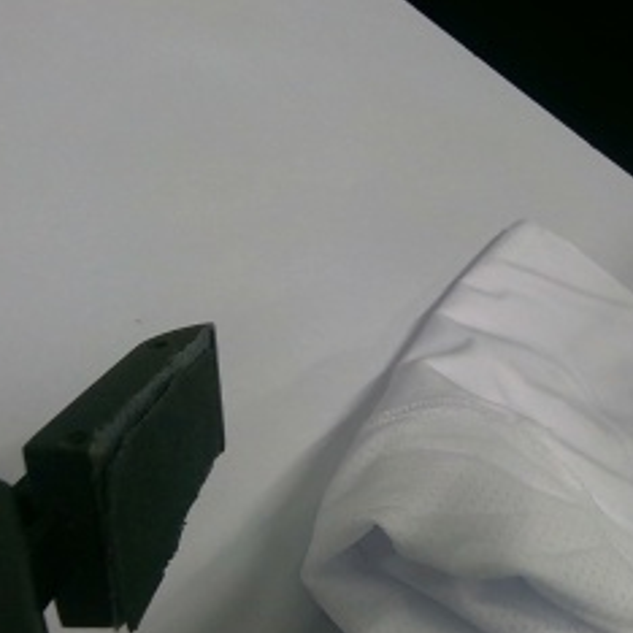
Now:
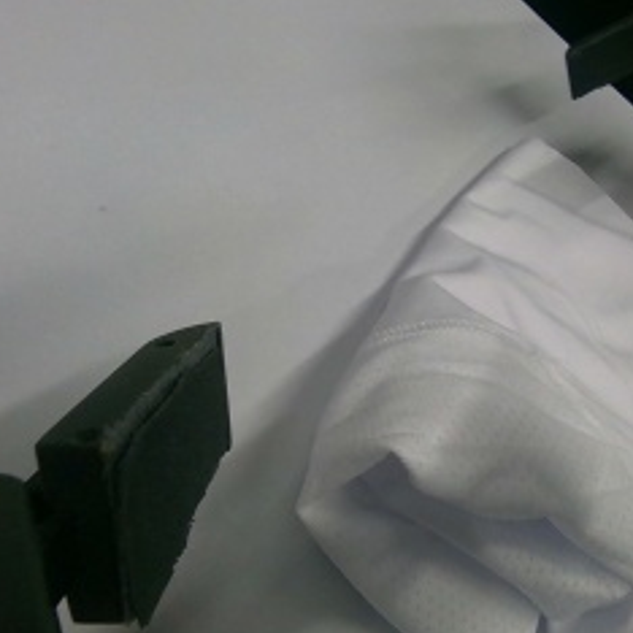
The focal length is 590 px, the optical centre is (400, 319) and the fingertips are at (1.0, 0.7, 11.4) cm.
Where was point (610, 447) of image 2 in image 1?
[584, 509]
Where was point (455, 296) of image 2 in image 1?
[446, 376]
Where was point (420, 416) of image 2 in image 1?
[404, 490]
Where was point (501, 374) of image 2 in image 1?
[481, 447]
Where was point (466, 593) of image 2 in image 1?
out of view
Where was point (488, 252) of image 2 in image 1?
[481, 333]
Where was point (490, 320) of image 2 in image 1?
[478, 397]
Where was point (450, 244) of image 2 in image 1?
[444, 328]
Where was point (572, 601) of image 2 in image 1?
out of view
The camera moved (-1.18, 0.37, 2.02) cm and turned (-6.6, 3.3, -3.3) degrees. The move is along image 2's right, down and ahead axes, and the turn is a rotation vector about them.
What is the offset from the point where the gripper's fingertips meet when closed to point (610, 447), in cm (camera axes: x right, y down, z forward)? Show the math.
In image 1: (584, 509)
Lens distortion: small
Corrected for the turn = (584, 509) rotated by (6.6, -3.3, 3.3) degrees = (534, 443)
Parallax in x = 534 - 610 = -76 px
Pixels from centre = 534 - 400 = 134 px
Depth = (focal length * move right - pixels from centre * move ahead) / parallax = (590 * (-1.18) - 134 * 2.02) / (-76) = (-696.2 - 270.68) / (-76) = -966.88 / (-76) = 12.7 cm
Right of the camera = (x - centre x) * depth / focal length = (610 - 400) * 12.7 / 590 = 4.5 cm
Down from the camera = (y - centre y) * depth / focal length = (447 - 319) * 12.7 / 590 = 2.8 cm
From the fingertips = (right, down, depth) - fingertips = (4.5, 2.8, 12.7) - (1.0, 0.7, 11.4) = (3.5, 2.1, 1.3) cm
Between the fingers? no
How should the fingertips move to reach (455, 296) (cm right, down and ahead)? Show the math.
In image 1: (446, 376)
Lens distortion: small
Corrected for the turn = (446, 376) rotated by (6.6, -3.3, 3.3) degrees = (410, 309)
Parallax in x = 410 - 455 = -45 px
Pixels from centre = 410 - 400 = 10 px
Depth = (focal length * move right - pixels from centre * move ahead) / parallax = (590 * (-1.18) - 10 * 2.02) / (-45) = (-696.2 - 20.2) / (-45) = -716.4 / (-45) = 15.9 cm
Right of the camera = (x - centre x) * depth / focal length = (455 - 400) * 15.9 / 590 = 1.5 cm
Down from the camera = (y - centre y) * depth / focal length = (296 - 319) * 15.9 / 590 = -0.6 cm
From the fingertips = (right, down, depth) - fingertips = (1.5, -0.6, 15.9) - (1.0, 0.7, 11.4) = (0.5, -1.3, 4.5) cm
Between the fingers? no
